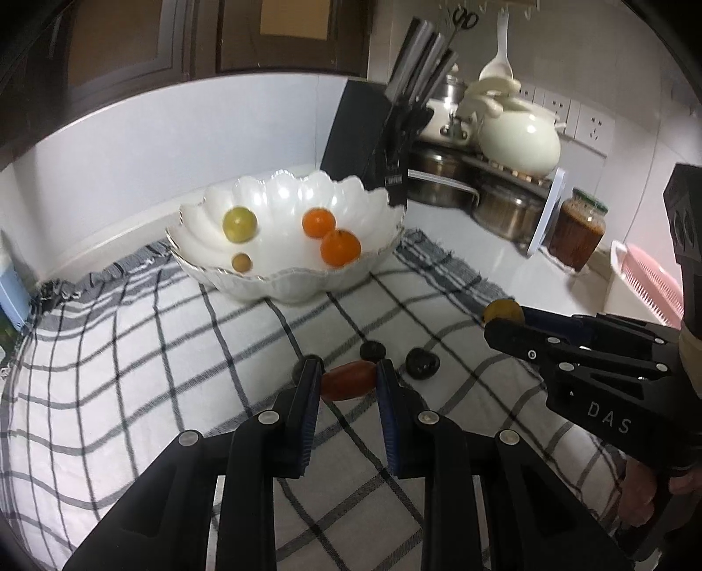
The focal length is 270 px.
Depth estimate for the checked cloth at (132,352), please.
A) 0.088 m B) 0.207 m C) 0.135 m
B) 0.207 m
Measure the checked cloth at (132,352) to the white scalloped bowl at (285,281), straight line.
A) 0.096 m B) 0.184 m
B) 0.184 m
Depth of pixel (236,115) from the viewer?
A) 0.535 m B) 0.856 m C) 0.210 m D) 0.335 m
D) 0.335 m
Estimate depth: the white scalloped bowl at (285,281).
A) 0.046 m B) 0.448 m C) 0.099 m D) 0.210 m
D) 0.210 m
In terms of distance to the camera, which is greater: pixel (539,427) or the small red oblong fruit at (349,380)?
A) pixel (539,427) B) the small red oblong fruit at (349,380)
A) pixel (539,427)
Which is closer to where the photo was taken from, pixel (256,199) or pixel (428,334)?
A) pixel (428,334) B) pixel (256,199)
A) pixel (428,334)
